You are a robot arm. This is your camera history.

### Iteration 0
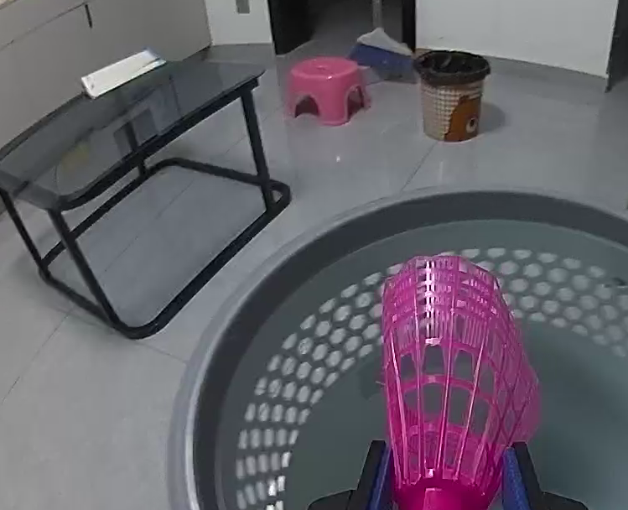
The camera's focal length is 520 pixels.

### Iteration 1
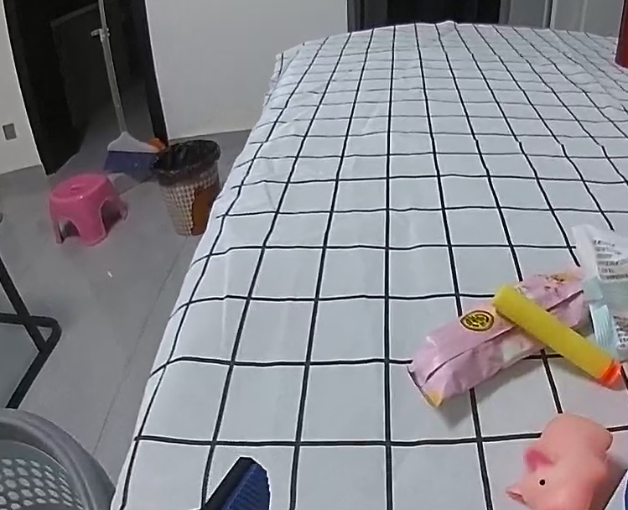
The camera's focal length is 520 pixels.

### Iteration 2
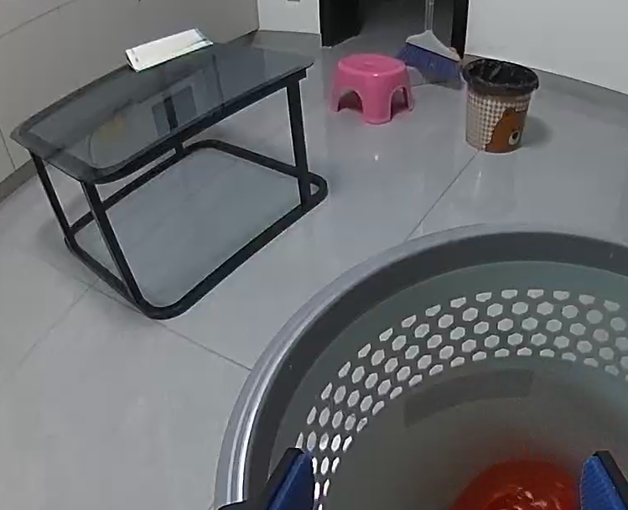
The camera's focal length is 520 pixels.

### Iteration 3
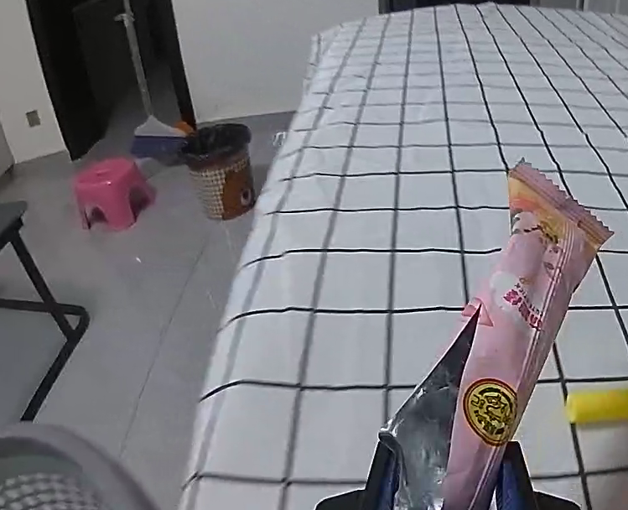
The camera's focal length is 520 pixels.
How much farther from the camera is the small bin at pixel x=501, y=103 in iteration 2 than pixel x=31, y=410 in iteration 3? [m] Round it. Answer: 0.3
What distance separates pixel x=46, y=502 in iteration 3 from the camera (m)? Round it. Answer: 0.3
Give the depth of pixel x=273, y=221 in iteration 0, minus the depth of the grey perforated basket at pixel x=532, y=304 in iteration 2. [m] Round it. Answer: 1.3
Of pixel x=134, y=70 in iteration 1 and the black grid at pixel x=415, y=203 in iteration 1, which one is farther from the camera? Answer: pixel x=134, y=70 in iteration 1
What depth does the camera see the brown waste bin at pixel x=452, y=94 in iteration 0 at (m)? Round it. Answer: 1.6
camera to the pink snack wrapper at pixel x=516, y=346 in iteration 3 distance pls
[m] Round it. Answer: 0.1
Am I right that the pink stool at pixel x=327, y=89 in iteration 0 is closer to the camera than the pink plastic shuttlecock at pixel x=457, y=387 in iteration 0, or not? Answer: No.
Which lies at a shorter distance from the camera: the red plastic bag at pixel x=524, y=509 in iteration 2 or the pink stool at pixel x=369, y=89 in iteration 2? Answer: red plastic bag
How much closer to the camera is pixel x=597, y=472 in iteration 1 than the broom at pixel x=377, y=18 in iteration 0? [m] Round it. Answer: 1.9
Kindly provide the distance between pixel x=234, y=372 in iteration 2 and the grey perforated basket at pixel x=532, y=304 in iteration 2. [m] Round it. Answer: 0.9
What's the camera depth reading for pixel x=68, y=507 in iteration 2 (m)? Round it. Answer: 0.9
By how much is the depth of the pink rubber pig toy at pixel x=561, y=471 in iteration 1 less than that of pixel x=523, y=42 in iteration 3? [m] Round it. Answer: 0.5
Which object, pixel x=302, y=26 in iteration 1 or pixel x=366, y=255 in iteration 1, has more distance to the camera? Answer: pixel x=302, y=26 in iteration 1
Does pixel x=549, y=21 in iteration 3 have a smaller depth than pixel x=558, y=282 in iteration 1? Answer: No.
